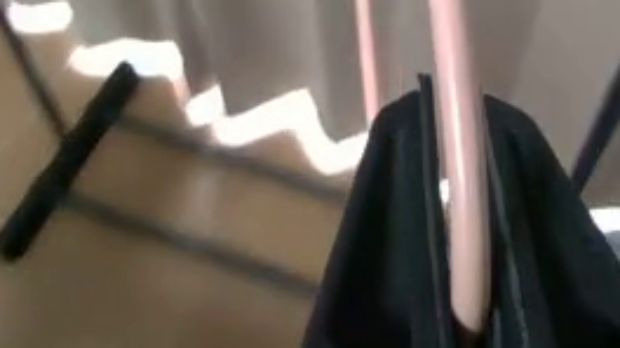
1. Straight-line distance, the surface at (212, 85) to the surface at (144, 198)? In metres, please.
about 0.212 m
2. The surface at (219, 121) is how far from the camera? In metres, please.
about 1.237 m
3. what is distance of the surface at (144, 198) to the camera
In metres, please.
about 1.180 m
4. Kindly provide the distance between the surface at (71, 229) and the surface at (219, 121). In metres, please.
about 0.272 m
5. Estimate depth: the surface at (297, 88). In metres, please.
about 1.211 m
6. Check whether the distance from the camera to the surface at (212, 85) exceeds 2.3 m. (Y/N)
N
